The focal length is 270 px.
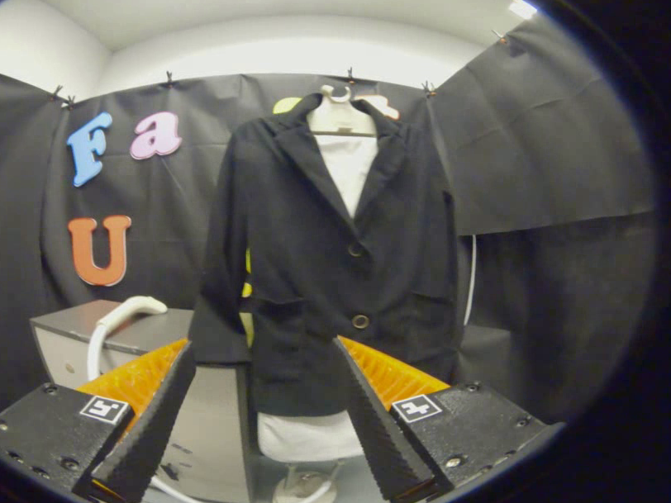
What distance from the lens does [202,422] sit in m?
0.391

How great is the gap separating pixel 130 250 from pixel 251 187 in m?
0.658

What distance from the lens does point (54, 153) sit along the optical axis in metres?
0.547

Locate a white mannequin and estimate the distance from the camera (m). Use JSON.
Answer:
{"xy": [345, 164], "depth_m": 0.455}

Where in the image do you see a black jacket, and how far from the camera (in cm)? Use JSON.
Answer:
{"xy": [333, 268], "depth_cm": 42.5}

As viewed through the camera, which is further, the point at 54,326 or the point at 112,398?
the point at 54,326

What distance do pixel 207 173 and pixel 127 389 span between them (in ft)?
2.913

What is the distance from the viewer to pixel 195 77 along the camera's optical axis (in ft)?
2.548

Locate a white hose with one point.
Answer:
[192,497]

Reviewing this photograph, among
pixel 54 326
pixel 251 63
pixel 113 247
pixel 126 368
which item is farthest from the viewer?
pixel 251 63

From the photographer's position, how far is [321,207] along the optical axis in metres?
0.424

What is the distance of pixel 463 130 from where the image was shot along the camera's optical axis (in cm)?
86.1

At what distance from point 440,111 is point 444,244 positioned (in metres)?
0.893

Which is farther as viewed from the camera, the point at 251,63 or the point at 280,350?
the point at 251,63

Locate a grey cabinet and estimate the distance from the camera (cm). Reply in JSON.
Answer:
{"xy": [217, 424], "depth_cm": 40.0}

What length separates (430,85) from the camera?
1005 mm

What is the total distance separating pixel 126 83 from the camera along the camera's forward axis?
711mm

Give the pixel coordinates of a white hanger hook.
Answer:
(337, 94)

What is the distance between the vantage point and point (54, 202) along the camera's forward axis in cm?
57.2

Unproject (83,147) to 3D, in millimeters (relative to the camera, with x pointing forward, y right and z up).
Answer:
(604, -956, 479)

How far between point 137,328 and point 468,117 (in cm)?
129.4

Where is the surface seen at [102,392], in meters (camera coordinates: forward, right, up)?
(0.057, -0.082, -0.067)
